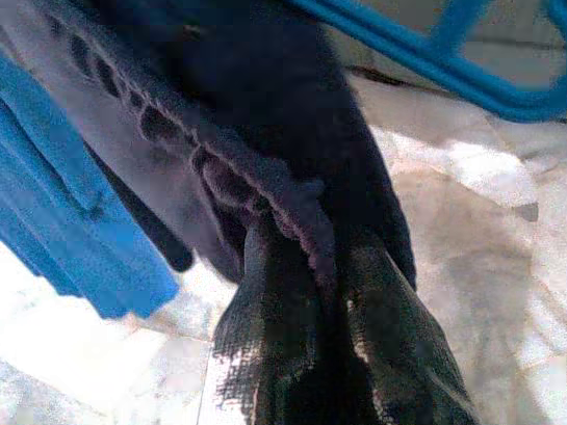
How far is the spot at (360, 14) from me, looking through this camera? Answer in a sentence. Seen from the camera, the spot at (360, 14) lies at a depth of 9.7 centimetres.
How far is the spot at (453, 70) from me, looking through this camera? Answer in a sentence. Seen from the camera, the spot at (453, 70) lies at a depth of 9.3 centimetres.
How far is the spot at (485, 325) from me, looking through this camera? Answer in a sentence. Seen from the camera, the spot at (485, 325) lies at a depth of 74.7 centimetres.
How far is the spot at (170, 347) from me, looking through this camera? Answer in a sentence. Seen from the camera, the spot at (170, 347) lies at a depth of 82.4 centimetres.
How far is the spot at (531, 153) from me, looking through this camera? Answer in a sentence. Seen from the camera, the spot at (531, 153) lies at a depth of 95.0 centimetres.
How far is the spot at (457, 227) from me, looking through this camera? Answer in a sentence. Seen from the camera, the spot at (457, 227) lies at a depth of 87.1 centimetres.
